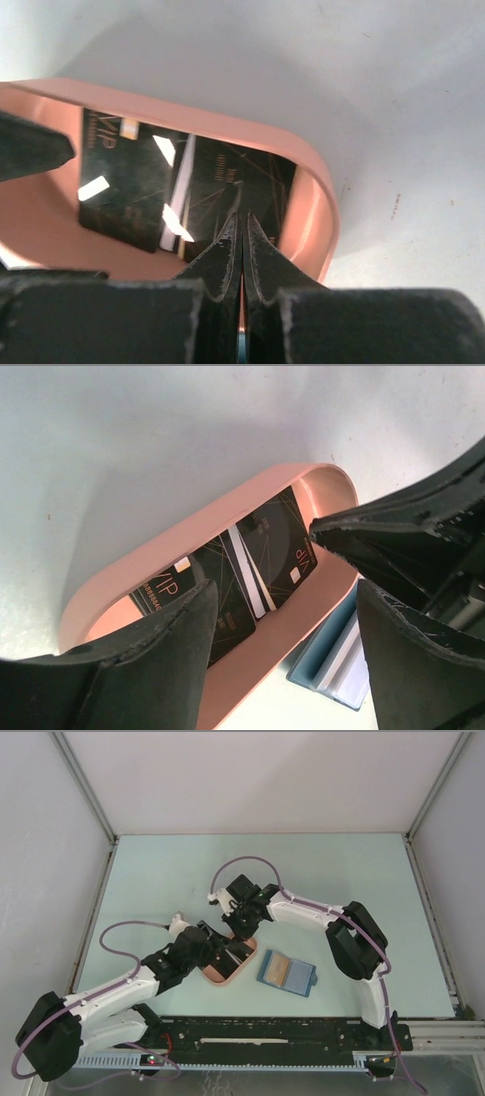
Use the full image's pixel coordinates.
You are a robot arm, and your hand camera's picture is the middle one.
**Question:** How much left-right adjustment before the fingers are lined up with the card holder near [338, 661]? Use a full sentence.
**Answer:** To line the gripper up with the card holder near [338, 661], it needs to move 4.6 centimetres right.

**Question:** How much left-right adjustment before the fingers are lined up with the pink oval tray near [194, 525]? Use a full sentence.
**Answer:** To line the gripper up with the pink oval tray near [194, 525], it needs to move 4.7 centimetres left.

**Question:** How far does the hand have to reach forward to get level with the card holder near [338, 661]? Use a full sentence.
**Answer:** Only counting the approach direction, the card holder near [338, 661] is forward of the fingertip plane by 2.7 centimetres.

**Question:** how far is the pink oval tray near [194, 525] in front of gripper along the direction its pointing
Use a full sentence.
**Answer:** Moving straight along its axis, the tool tip reaches the level of the pink oval tray near [194, 525] after 3.4 centimetres.

